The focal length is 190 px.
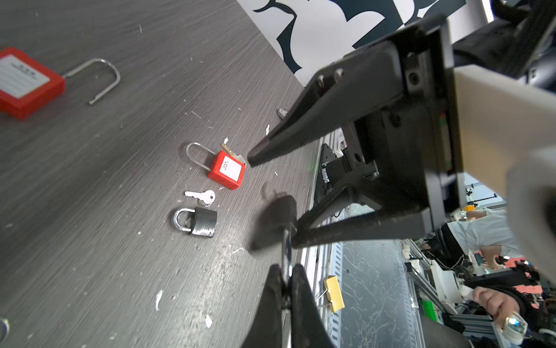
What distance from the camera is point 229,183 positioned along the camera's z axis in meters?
0.285

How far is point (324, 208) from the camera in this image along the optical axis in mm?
143

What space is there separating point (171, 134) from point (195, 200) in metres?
0.091

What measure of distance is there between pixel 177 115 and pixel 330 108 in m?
0.261

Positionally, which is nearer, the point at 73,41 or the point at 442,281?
the point at 73,41

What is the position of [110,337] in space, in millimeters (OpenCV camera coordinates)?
(-149, 136, 165)

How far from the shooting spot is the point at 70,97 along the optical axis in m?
0.201

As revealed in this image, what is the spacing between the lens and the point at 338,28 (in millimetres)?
564

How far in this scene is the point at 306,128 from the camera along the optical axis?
9.6cm

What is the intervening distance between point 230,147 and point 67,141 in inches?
7.26

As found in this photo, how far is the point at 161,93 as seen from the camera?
27.4 centimetres

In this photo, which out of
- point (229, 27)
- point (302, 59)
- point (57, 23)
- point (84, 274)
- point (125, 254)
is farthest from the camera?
point (302, 59)

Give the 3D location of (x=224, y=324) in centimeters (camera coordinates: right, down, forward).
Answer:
(-7.2, 17.5, 23.0)

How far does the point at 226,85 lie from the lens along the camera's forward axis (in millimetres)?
374

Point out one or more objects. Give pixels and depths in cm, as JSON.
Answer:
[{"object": "silver key", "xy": [200, 196], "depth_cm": 26.1}]

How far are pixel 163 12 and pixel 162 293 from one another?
1.293 feet

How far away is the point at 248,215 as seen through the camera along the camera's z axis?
308mm

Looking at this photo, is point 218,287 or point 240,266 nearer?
point 218,287
